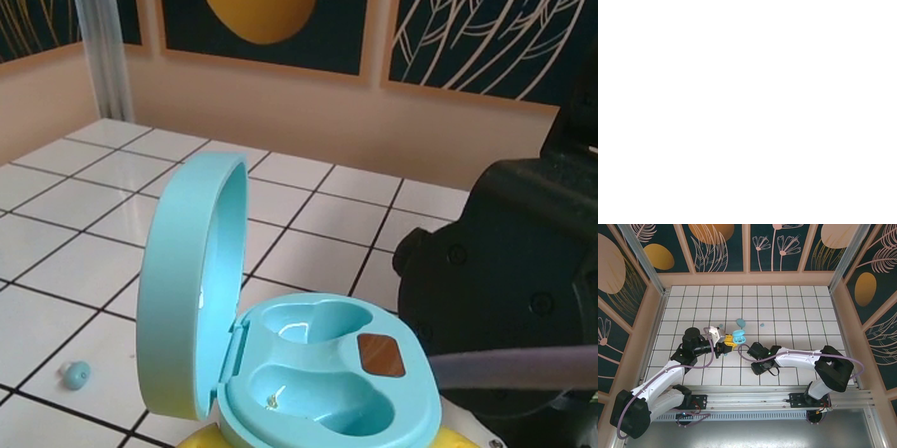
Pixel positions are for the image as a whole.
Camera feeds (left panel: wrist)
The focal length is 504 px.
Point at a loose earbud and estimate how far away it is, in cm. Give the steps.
Location: (78, 374)
Opposite edges: (65, 385), (87, 363)
Span in the image = √((87 - 65)² + (385 - 363)²) = 31 px
Physical span ≈ 2.2 cm
Depth = focal length × physical span / span in the image = 504 × 2.2 / 31 = 35.8 cm
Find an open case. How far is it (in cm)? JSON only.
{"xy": [330, 399], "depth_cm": 9.3}
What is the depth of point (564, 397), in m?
0.20
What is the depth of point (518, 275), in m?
0.13
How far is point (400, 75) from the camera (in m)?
0.69
